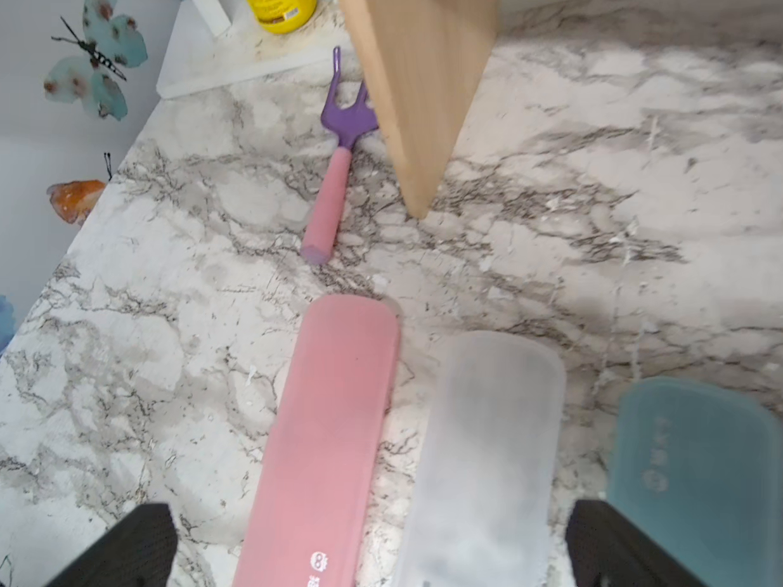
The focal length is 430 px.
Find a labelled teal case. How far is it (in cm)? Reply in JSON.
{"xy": [699, 451], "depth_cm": 22.5}
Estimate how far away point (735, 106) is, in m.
0.310
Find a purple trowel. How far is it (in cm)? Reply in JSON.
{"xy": [352, 120], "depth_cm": 40.4}
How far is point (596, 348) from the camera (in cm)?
27.6
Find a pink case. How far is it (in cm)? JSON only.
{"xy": [293, 582], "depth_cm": 27.2}
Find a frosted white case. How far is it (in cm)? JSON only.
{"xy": [475, 546], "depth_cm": 25.4}
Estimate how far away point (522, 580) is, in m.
0.241
